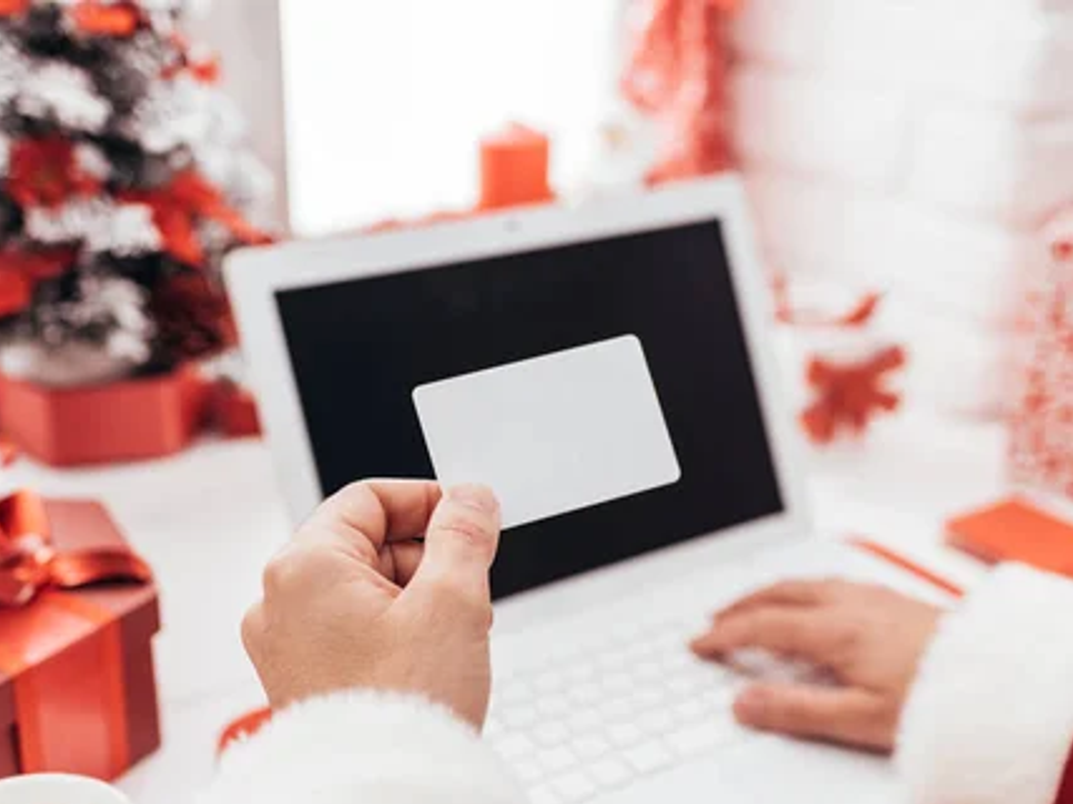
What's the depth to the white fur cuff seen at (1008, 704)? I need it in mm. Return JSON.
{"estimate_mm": 890}

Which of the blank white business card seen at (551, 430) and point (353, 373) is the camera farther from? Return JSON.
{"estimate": "point (353, 373)"}

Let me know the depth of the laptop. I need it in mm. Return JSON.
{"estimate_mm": 1031}

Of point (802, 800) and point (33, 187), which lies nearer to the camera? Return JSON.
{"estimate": "point (802, 800)"}

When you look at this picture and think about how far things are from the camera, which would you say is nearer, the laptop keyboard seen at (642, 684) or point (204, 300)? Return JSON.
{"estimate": "laptop keyboard seen at (642, 684)"}

